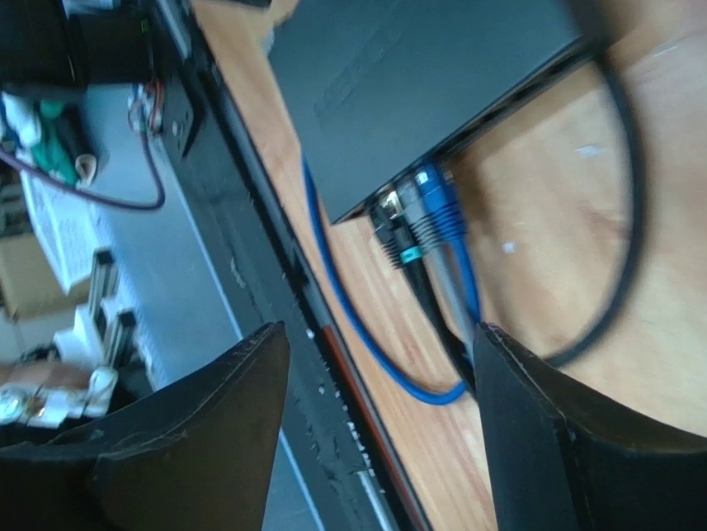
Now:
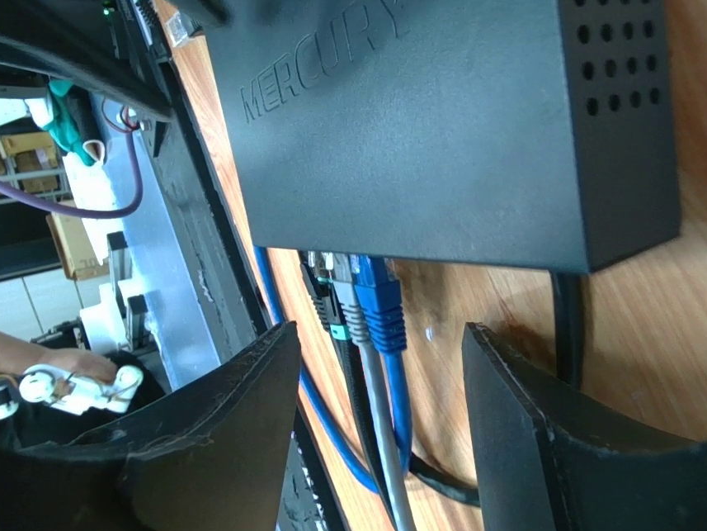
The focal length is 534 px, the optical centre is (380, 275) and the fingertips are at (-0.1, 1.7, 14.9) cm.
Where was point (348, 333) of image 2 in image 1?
[421, 249]
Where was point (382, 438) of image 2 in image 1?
[470, 341]
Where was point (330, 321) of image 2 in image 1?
[401, 249]
